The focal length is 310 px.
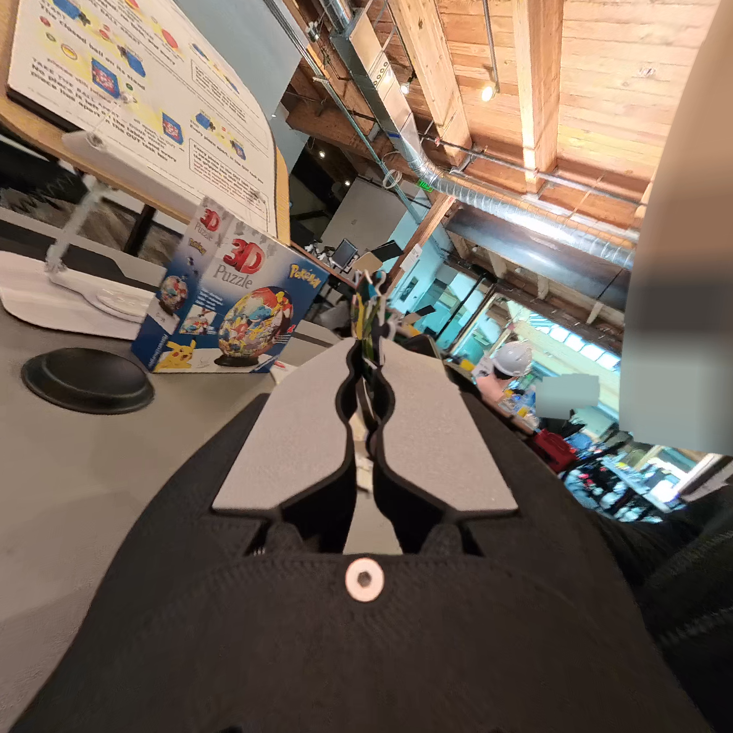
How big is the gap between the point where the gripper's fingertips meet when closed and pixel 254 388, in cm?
34.3

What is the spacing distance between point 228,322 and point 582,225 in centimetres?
430.8

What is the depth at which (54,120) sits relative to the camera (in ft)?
0.858

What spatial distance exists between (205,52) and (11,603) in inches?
25.43

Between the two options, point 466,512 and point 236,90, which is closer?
point 466,512

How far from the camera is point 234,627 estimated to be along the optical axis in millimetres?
44

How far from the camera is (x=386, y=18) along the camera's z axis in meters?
3.120

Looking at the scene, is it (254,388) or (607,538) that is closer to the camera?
(607,538)

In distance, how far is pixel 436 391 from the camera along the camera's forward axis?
0.311 feet

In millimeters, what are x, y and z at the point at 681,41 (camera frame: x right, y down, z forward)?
(2124, -2194, 2073)

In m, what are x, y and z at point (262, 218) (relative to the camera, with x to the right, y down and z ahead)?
(-0.157, -0.225, 0.467)

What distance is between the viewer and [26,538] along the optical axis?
16.1cm

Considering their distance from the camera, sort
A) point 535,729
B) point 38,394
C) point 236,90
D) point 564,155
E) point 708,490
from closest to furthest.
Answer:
point 535,729, point 38,394, point 236,90, point 708,490, point 564,155

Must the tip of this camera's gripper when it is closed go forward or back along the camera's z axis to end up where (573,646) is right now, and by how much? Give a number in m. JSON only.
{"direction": "back", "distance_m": 0.100}

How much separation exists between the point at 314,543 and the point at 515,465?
0.234 meters

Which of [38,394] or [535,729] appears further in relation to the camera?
[38,394]

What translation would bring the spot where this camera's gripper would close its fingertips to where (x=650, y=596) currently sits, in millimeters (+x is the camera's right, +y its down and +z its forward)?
(225, 193, 101)

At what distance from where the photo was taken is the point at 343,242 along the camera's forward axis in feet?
11.625

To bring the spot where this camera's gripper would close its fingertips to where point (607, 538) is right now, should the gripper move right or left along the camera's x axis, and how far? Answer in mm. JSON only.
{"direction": "right", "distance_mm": 249}

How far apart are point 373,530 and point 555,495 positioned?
30.6 centimetres

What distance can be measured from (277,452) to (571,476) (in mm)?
5798

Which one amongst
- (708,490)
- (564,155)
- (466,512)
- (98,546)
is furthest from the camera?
(564,155)

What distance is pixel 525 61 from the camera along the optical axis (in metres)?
2.449

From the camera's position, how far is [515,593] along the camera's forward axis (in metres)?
0.047

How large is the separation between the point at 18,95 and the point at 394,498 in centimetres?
41.3

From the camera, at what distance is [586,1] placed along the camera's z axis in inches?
86.44

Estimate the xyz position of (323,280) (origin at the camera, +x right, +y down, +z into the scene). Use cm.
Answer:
(-6.6, -13.1, 46.7)
